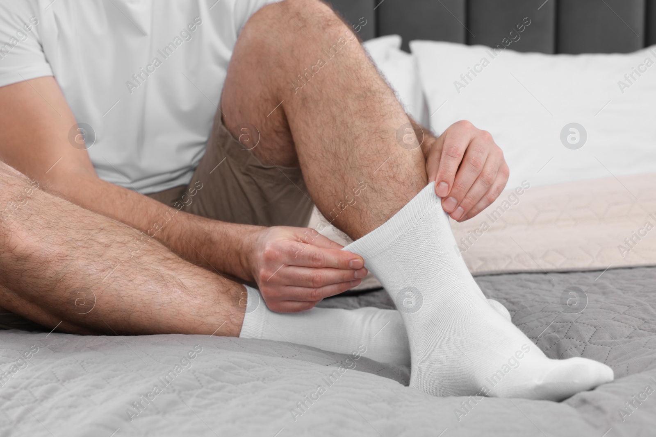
how far away is the white sock at [460, 316] from the beige shorts at [240, 187]
Answer:
17.4 inches
Under 12 inches from the camera, the white sock at [460, 316]?
Answer:
No
So how far away from us is the beige shorts in this picture?
Answer:
42.6 inches
The spot at [119, 329] — depth?
Answer:
31.9 inches
How far into the scene is the spot at [352, 345], counting from the camera?
Answer:
34.1 inches
Need depth of the spot at [400, 272] from the camera.
Answer:
31.6 inches
In this picture, how far from the camera is the spot at [345, 251]?
Answer:
32.4 inches
